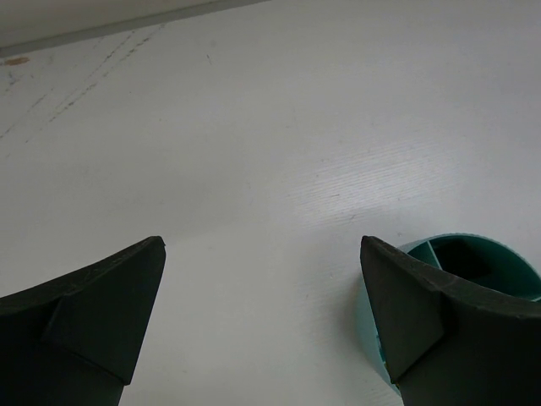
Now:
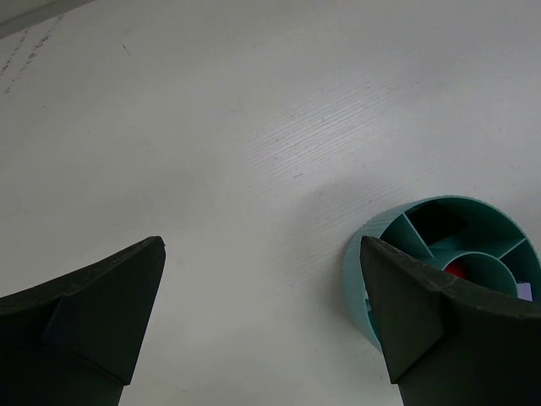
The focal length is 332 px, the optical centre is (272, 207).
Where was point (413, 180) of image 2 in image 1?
[445, 224]
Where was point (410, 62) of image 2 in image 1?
[462, 114]
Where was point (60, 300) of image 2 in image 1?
on the gripper
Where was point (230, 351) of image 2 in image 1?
[235, 344]
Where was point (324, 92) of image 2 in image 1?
[374, 126]
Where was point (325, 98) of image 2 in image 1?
[375, 132]
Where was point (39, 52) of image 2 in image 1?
[138, 48]
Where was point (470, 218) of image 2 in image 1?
[495, 266]
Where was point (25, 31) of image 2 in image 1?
[133, 31]
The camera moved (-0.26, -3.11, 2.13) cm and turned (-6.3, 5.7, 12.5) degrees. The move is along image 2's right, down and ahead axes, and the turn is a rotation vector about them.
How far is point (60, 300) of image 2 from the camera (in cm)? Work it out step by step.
In image 1: it moves with the camera, so can't triangulate
Depth by eye ~ 7.9 cm
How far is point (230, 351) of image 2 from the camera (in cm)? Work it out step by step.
In image 1: (235, 344)
Lens distortion: small
Without the rotation = (235, 344) rotated by (6.3, -5.7, -12.5) degrees = (229, 313)
Disparity in y = 313 - 351 = -38 px
Pixels from centre = 313 - 207 = 106 px
Depth = (focal length * move down - pixels from centre * move ahead) / disparity = (332 * (-3.11) - 106 * 2.13) / (-38) = (-1032.52 - 225.78) / (-38) = -1258.3 / (-38) = 33.1 cm
